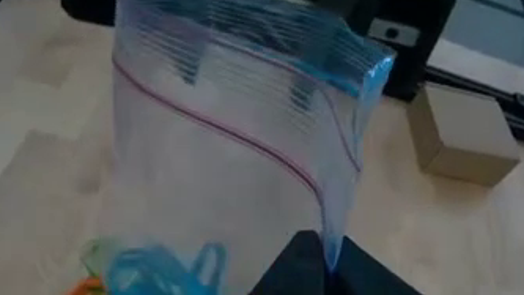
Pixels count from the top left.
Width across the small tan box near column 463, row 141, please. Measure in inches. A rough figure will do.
Probably around 5 in.
